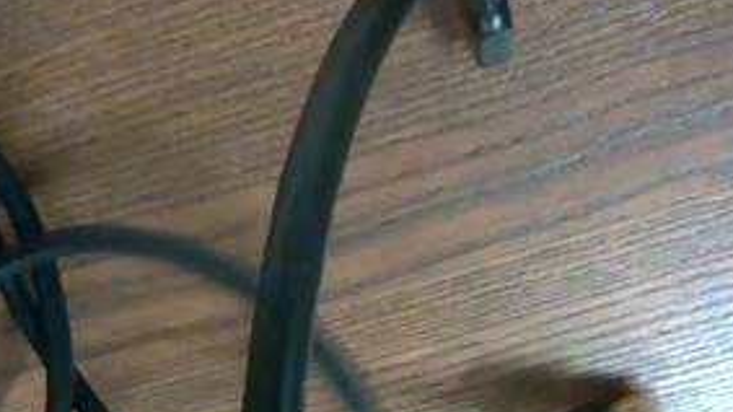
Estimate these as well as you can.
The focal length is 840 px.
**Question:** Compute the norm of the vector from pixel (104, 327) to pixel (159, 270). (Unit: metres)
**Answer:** Estimated: 0.019 m.

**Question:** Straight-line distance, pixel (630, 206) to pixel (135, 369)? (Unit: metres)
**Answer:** roughly 0.116 m

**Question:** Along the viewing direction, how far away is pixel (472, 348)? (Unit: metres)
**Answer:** Close to 0.190 m.

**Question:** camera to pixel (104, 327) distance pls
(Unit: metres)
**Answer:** That's 0.189 m.

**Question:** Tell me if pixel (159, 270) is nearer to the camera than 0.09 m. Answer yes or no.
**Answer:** No.

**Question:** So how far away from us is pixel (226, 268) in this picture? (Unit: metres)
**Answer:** 0.188 m, roughly.

